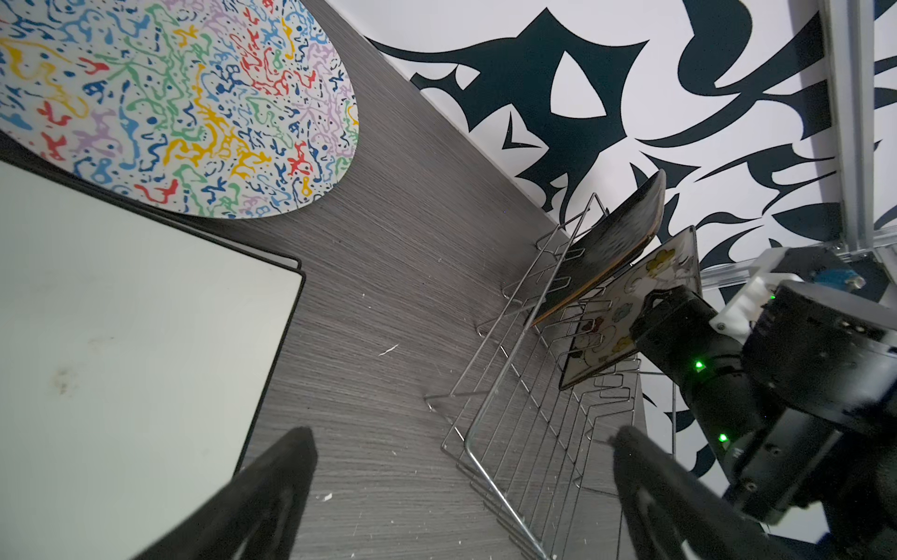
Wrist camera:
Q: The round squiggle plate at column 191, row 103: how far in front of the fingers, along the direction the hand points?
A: about 20.7 centimeters
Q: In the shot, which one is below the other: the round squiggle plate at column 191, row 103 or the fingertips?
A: the fingertips
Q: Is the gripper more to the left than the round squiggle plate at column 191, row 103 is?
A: no
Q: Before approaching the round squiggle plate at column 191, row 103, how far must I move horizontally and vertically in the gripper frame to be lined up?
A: 20.2 centimeters to the left, then 8.6 centimeters up
